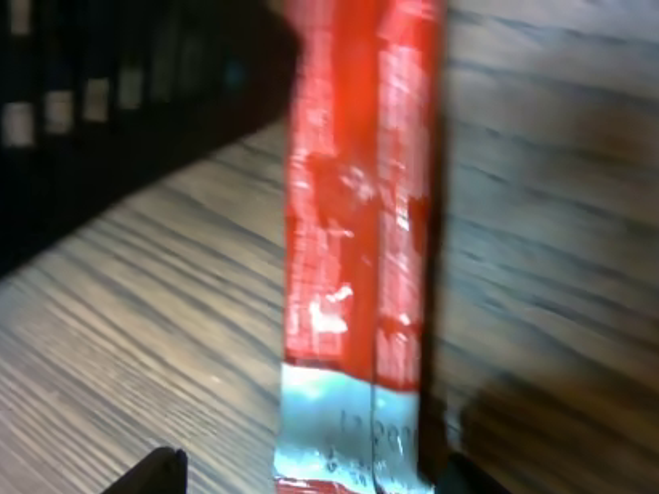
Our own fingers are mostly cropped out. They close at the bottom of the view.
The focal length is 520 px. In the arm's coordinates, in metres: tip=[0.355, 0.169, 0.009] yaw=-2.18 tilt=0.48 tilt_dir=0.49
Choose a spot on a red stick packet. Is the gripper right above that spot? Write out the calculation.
Red stick packet: at (345, 467)
Going straight down, the gripper lands at: (323, 465)
Offset right in the image ≈ 0.005 m
Offset up in the image ≈ 0.000 m
Image right, in the arm's axes = (cos(yaw), sin(yaw)) = (cos(-2.18), sin(-2.18)) = (-0.572, -0.820)
Image up, in the arm's axes = (-sin(yaw), cos(yaw)) = (0.820, -0.572)
Move = offset right · image right + offset up · image up = 0.005 · (-0.572, -0.820) + 0.000 · (0.820, -0.572) = (-0.003, -0.004) m
Target = tip + move = (0.355, 0.169) + (-0.003, -0.004) = (0.352, 0.165) m
Distance to move = √((-0.003)² + (-0.004)²) = 0.005 m
Lined up (within 0.02 m)? 0.005 < 0.02, so yes
